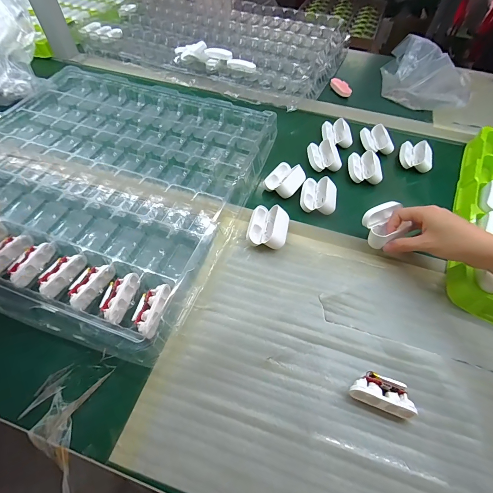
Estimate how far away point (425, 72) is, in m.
0.542
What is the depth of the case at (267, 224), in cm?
40.0
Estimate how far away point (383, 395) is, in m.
0.278
